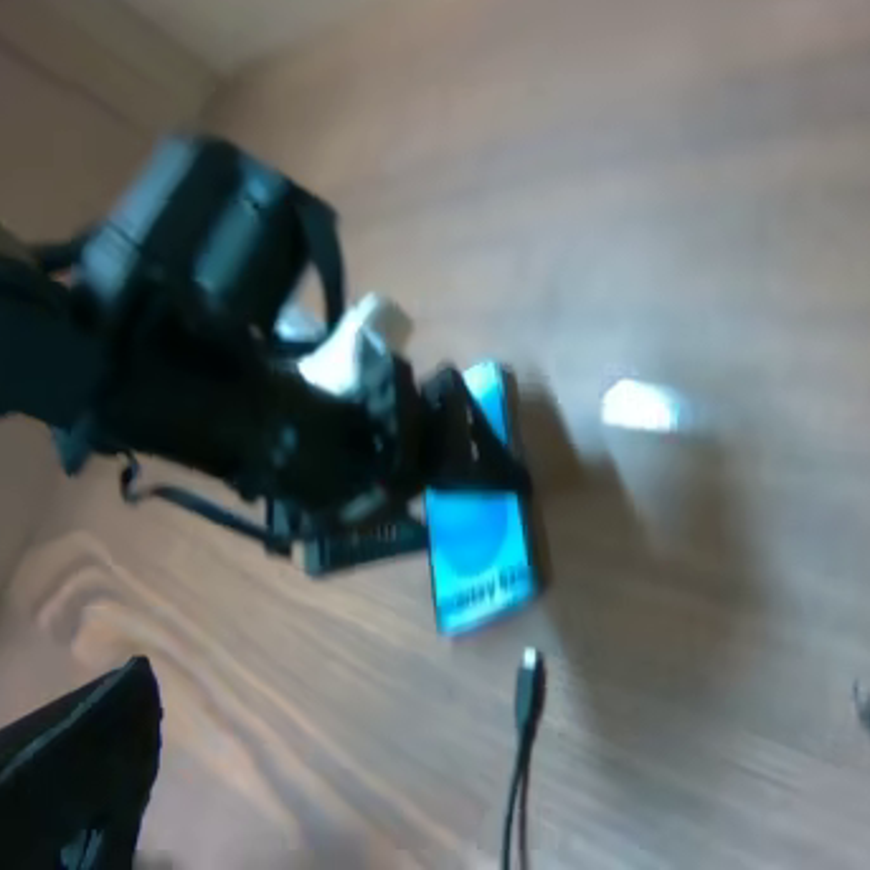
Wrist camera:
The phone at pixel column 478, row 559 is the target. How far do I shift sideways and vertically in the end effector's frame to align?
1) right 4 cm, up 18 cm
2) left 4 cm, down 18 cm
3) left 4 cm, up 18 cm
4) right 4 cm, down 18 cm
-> 2
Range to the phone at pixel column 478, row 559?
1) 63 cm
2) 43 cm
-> 2
